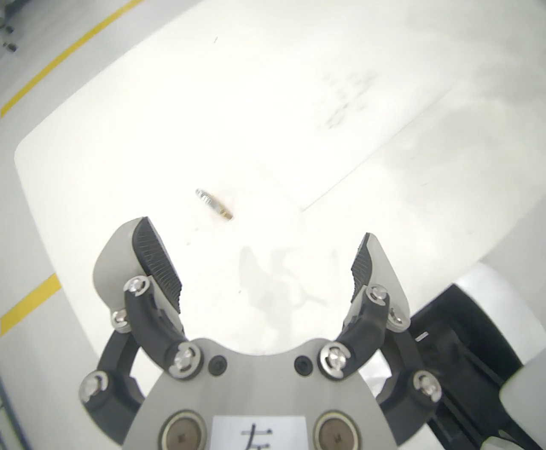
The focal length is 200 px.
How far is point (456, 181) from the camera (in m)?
0.263
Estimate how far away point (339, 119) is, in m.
0.281
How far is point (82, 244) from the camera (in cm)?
29.7
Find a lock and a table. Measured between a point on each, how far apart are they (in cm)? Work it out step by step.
Lock: at (213, 205), depth ≈ 25.6 cm
Table: at (298, 64), depth ≈ 29.6 cm
Difference across the image ≈ 24.5 cm
Depth difference = 29.6 - 25.6 = 4.0 cm
Straight-line distance = √(difference across the image² + depth difference²) = √(24.5² + 4.0²) = 24.8 cm
